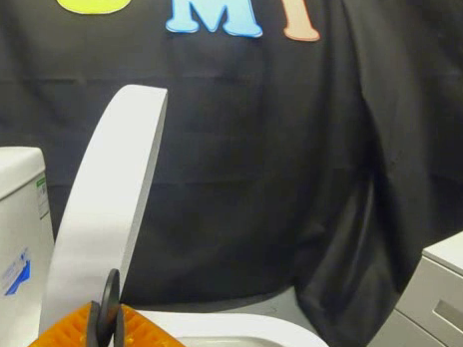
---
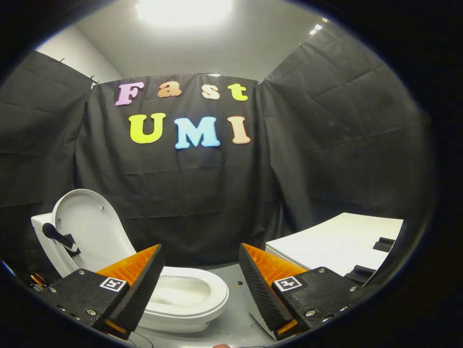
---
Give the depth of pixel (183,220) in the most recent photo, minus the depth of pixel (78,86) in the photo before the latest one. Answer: 16.7 cm
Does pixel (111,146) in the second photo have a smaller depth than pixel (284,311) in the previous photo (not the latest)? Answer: yes
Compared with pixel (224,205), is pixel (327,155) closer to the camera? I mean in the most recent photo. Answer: yes
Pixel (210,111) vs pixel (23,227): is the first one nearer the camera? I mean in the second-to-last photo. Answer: no
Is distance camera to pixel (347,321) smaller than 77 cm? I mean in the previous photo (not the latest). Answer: no
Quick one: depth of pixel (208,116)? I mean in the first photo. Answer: 116.4 cm
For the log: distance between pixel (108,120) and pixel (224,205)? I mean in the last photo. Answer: 136.5 cm
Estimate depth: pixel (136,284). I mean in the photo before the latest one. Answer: 114.3 cm
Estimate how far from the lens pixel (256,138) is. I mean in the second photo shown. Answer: 147.0 cm
